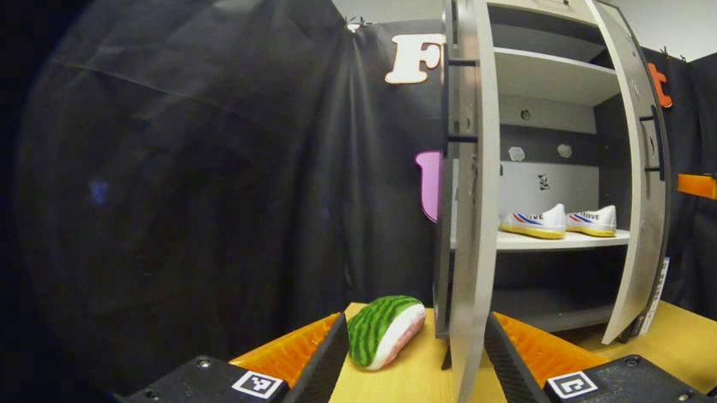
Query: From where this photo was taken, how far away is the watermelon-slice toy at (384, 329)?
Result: 51 cm
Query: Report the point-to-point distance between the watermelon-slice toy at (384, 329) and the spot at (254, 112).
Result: 62 cm
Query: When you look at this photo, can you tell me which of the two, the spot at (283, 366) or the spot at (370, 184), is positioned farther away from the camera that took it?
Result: the spot at (370, 184)
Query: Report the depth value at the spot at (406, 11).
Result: 99 cm
